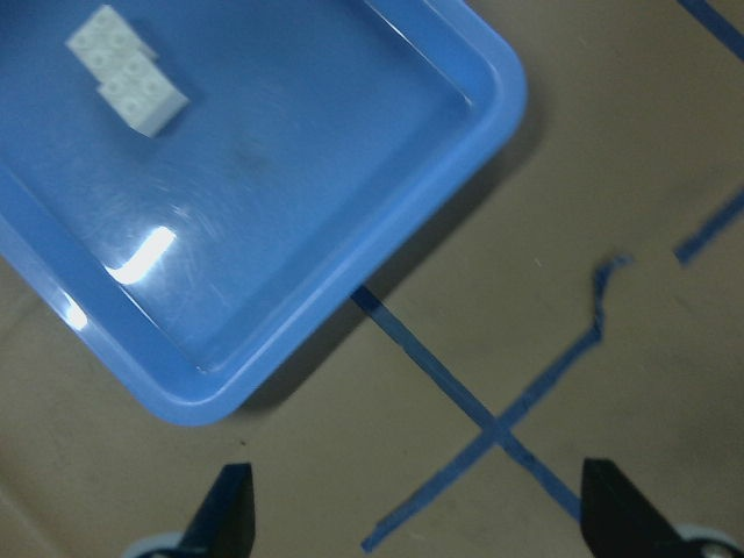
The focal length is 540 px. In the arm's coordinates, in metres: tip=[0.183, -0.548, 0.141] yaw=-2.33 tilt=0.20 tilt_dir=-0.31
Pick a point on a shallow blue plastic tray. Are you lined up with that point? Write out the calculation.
Shallow blue plastic tray: at (194, 249)
Where the gripper would land: (419, 399)
Gap right in the image ≈ -0.129 m
Gap up in the image ≈ 0.088 m
Image right, in the arm's axes = (cos(yaw), sin(yaw)) = (cos(-2.33), sin(-2.33)) = (-0.688, -0.725)
Image up, in the arm's axes = (-sin(yaw), cos(yaw)) = (0.725, -0.688)
Move = gap right × image right + gap up × image up = -0.129 × (-0.688, -0.725) + 0.088 × (0.725, -0.688) = (0.153, 0.033) m
Goal = tip + move = (0.183, -0.548) + (0.153, 0.033) = (0.336, -0.515) m
Distance to move = √(0.153² + 0.033²) = 0.157 m
Lined up (within 0.02 m)? 0.157 ≥ 0.02, so no
